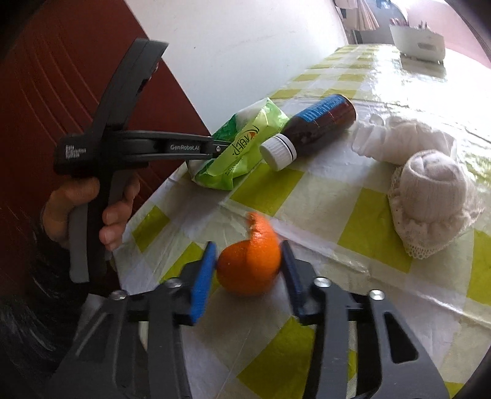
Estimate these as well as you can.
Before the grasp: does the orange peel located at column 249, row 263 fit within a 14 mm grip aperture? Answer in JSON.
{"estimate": false}
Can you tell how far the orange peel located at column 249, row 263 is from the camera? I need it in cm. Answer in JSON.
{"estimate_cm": 9.8}
